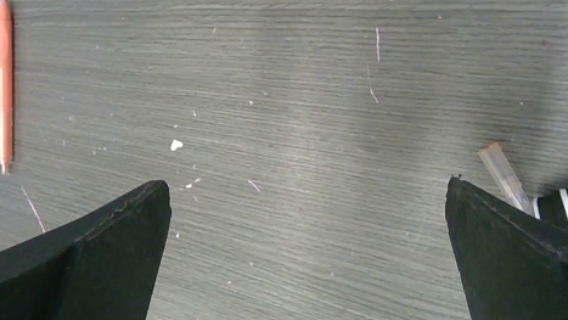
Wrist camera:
Input: Suppose a sheet of paper hides the photo's right half. Would most of the orange-and-white pen seen at (4, 29) be hidden?
A) no B) yes
Output: A)
Input: Mirror this picture across its horizontal midline: is the orange-and-white pen seen at (4, 29) now right or left of centre?
A) right B) left
Output: B)
